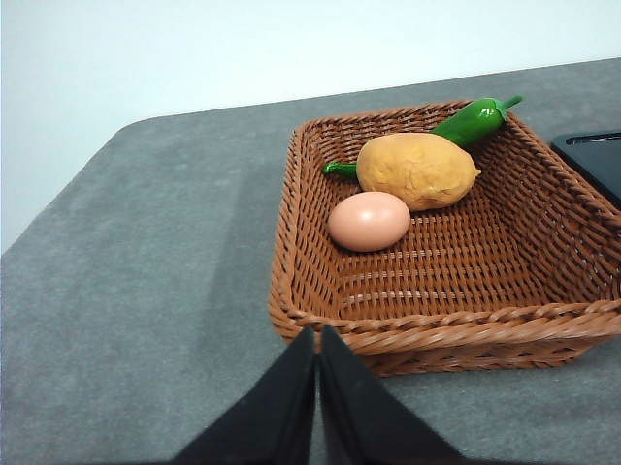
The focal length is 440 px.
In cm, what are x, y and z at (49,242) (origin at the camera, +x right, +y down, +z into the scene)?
(-25.3, 0.9, 41.8)

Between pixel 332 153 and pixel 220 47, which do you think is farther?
pixel 220 47

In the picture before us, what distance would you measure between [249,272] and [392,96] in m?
0.438

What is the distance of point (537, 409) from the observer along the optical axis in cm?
22.4

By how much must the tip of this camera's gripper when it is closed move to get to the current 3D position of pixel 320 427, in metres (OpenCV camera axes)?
(0.001, 0.071, 0.104)

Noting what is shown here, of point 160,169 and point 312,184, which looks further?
point 160,169

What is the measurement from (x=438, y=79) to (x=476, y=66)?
0.206 ft

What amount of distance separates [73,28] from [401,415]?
0.740 meters

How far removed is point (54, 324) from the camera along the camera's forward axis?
0.319m

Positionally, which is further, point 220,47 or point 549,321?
point 220,47

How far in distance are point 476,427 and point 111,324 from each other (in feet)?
0.805

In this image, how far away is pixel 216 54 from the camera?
2.184ft

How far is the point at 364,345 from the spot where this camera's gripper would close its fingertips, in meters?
0.075

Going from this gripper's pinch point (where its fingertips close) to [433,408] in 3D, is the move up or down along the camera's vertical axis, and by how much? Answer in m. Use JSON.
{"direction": "down", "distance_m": 0.062}

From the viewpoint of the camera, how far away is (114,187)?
50.7cm

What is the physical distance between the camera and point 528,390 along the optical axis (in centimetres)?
23.3

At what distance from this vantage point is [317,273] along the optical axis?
275 mm

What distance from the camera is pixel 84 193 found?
0.500m

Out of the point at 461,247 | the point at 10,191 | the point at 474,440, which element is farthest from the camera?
the point at 10,191

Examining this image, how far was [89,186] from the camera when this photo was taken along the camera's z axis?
1.689ft

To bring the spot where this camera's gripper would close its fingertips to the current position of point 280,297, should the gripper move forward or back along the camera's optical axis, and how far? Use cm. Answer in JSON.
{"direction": "forward", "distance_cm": 9.7}

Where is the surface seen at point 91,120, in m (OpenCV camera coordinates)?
(-0.358, -0.179, 0.703)

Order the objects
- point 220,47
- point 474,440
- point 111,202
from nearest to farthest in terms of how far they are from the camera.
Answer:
point 474,440, point 111,202, point 220,47

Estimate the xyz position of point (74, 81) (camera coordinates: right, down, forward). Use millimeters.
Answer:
(-369, -229, 670)

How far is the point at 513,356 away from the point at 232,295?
0.190 metres

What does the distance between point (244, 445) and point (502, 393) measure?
7.96 inches

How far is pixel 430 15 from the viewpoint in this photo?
657mm
